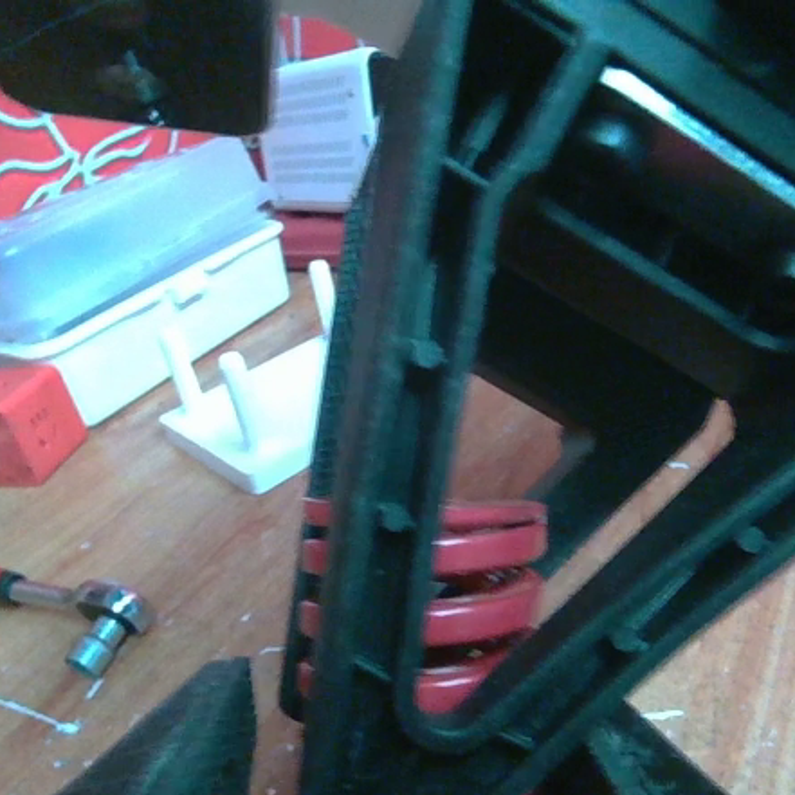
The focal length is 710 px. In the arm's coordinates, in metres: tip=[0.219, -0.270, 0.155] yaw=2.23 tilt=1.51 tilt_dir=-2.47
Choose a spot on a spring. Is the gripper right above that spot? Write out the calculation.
Spring: pixel (491, 568)
Going straight down, the gripper lands: below the image
Gap right in the image ≈ 0.016 m
Gap up in the image ≈ -0.007 m (measured in the arm's xy plane; from this camera angle, the point appears above the landing spot)
Image right, in the arm's axes = (cos(yaw), sin(yaw)) = (cos(2.23), sin(2.23)) = (-0.612, 0.790)
Image up, in the arm's axes = (-sin(yaw), cos(yaw)) = (-0.790, -0.612)
Move = gap right * image right + gap up * image up = 0.016 * (-0.612, 0.790) + (-0.007) * (-0.790, -0.612) = (-0.004, 0.017) m
Goal = tip + move = (0.219, -0.270) + (-0.004, 0.017) = (0.215, -0.253) m
Distance to move = sqrt((-0.004)^2 + 0.017^2) = 0.017 m
Lined up (within 0.02 m)? 0.017 < 0.02, so yes
